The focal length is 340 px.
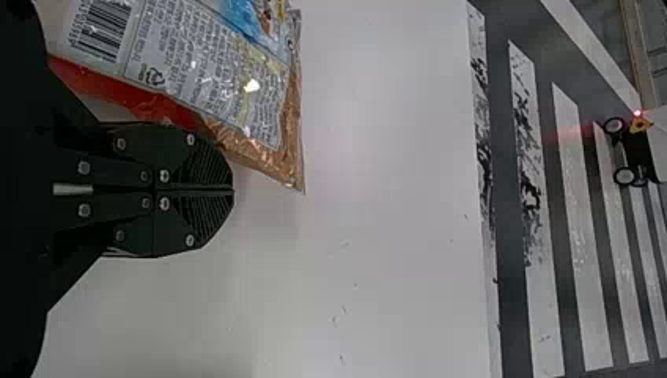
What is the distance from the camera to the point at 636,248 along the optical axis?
356.5cm

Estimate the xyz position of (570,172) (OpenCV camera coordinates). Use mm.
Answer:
(1897, -123, 2781)

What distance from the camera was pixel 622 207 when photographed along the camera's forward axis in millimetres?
3519

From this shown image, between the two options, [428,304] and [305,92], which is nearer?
[305,92]

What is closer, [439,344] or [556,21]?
[439,344]

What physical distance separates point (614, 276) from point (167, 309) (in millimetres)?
3814

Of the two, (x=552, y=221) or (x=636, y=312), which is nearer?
(x=552, y=221)

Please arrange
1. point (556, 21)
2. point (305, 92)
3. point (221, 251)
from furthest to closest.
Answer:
1. point (556, 21)
2. point (305, 92)
3. point (221, 251)

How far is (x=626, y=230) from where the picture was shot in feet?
11.394

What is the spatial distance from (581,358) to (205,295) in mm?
2895

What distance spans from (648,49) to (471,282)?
7.361m

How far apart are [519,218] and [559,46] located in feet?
7.115

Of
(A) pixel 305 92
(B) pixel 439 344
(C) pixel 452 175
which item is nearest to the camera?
(A) pixel 305 92

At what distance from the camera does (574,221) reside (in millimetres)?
2647

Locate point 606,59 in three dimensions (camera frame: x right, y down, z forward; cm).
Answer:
(343.6, -165.0, 434.9)

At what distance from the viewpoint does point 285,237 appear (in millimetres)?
260

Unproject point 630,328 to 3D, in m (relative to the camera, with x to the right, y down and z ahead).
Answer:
(2.555, 1.237, 2.977)

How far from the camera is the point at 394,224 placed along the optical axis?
13.12 inches

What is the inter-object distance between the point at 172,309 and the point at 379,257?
176 millimetres

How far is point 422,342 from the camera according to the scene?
12.88 inches

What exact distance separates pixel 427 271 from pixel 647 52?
728.6cm

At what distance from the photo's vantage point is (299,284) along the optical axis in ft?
0.851

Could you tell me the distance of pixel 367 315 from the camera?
0.961ft
